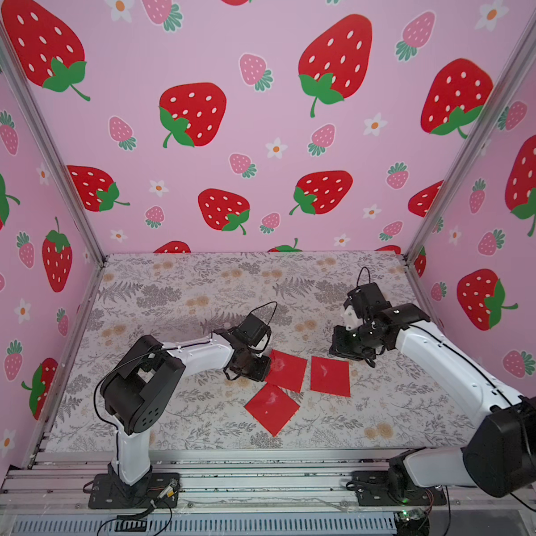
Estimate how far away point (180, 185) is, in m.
1.056
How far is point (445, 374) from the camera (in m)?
0.499
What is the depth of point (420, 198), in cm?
109.0
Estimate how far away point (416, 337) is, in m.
0.548
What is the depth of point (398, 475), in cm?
66.3
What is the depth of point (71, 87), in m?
0.830
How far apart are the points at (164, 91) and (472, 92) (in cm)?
79.7
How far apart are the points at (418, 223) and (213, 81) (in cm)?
83.6
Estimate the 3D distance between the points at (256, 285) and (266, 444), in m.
0.531
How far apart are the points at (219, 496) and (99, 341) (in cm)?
56.5
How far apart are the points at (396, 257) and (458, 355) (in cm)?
82.2
